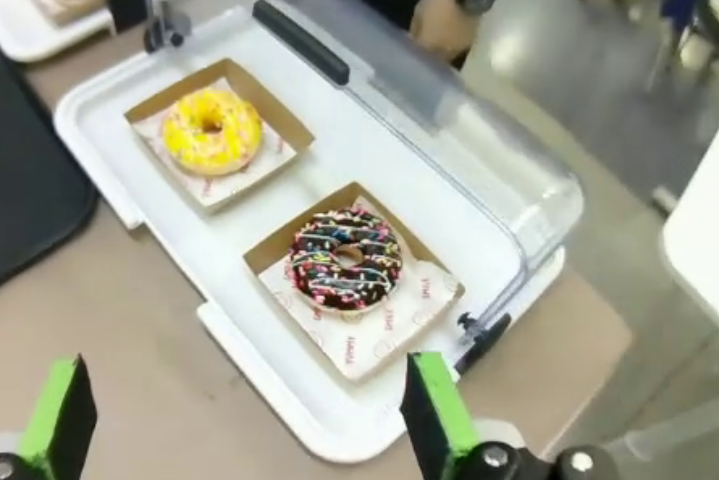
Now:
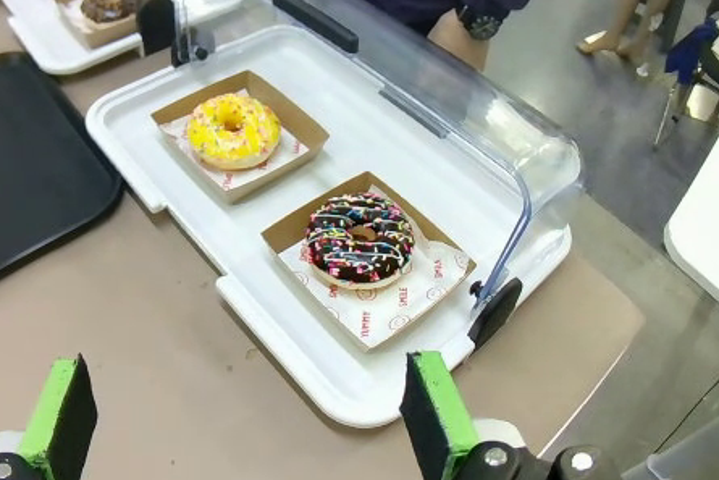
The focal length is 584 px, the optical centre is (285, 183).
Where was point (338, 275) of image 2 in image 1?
[323, 302]
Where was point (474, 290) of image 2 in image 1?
[462, 320]
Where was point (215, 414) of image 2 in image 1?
[201, 446]
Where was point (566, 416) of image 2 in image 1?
[546, 441]
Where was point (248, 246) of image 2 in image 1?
[229, 265]
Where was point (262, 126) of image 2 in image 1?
[243, 129]
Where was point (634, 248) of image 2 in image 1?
[620, 203]
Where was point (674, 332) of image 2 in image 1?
[657, 288]
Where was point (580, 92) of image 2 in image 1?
[571, 32]
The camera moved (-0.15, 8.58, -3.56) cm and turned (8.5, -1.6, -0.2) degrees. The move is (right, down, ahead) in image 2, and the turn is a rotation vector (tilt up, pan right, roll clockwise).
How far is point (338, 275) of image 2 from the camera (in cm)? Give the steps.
Same point in image 1: (323, 302)
Lens distortion: small
With the camera's turn undone = (323, 302) rotated by (-8.5, 1.6, 0.2) degrees = (341, 396)
Disparity in y = 396 - 275 = 121 px
Pixels from centre = 396 - 183 = 213 px
Depth = (focal length × move down - pixels from centre × move ahead) / disparity = (584 × 8.58 - 213 × (-3.56)) / 121 = (5010.72 - (-758.28)) / 121 = 5769 / 121 = 47.7 cm
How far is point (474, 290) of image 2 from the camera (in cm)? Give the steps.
Same point in image 1: (462, 320)
Lens distortion: too large to triangulate
Estimated depth ≈ 45.5 cm
